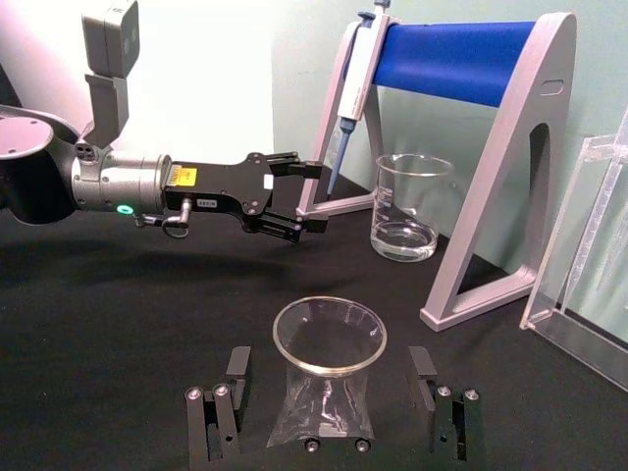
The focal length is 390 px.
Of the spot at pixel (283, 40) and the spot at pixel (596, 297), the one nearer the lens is the spot at pixel (596, 297).
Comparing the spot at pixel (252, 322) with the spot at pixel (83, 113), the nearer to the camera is the spot at pixel (252, 322).
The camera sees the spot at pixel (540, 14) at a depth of 37.9 cm.
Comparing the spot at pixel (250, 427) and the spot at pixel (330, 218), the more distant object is the spot at pixel (330, 218).
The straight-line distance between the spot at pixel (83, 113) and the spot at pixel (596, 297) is 104.8 cm.
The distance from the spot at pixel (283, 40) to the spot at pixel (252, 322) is 77.0 cm.
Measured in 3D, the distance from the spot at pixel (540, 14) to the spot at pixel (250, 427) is 46.0 cm.
